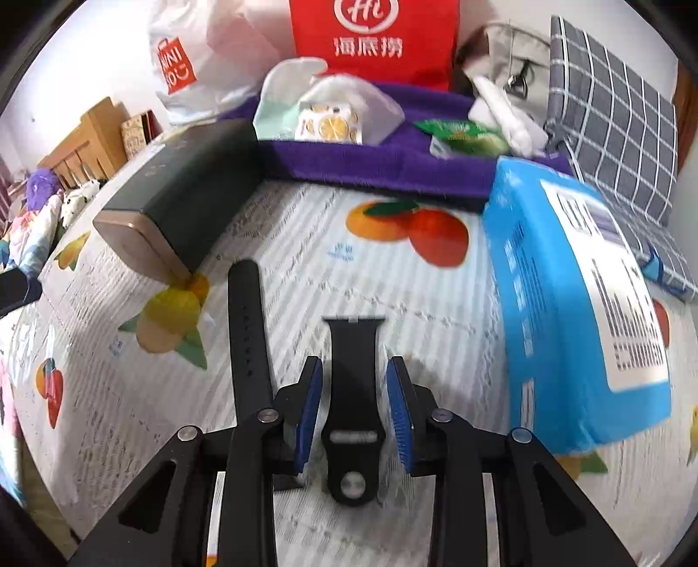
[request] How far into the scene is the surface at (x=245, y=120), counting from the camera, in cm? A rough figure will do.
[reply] 16
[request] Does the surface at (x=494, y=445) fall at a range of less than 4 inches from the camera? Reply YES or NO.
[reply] YES
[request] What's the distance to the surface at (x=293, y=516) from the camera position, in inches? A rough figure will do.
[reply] 3
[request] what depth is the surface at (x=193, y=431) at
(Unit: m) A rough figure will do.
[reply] 0.06
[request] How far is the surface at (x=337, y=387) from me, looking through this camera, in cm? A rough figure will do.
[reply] 12
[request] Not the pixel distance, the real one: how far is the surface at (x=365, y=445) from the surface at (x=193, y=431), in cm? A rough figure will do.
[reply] 7
